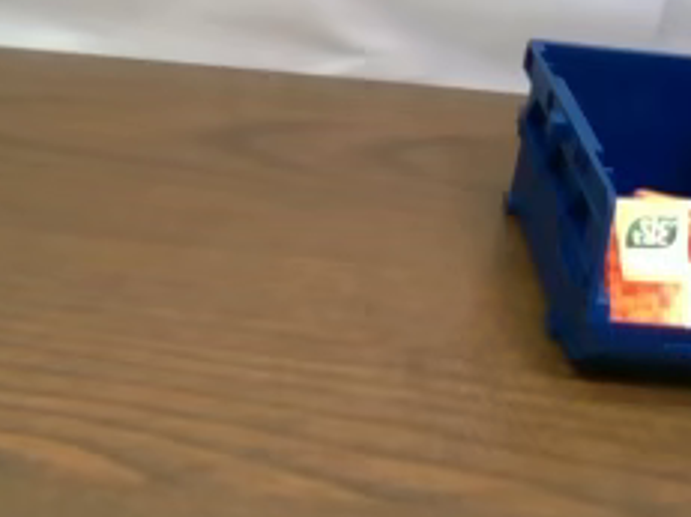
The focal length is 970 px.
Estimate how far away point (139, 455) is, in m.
0.331
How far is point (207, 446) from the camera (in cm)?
33.7
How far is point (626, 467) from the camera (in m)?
0.342
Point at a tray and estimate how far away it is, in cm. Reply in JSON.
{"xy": [569, 258], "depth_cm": 38.6}
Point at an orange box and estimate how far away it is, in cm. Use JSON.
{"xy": [665, 258], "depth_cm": 37.7}
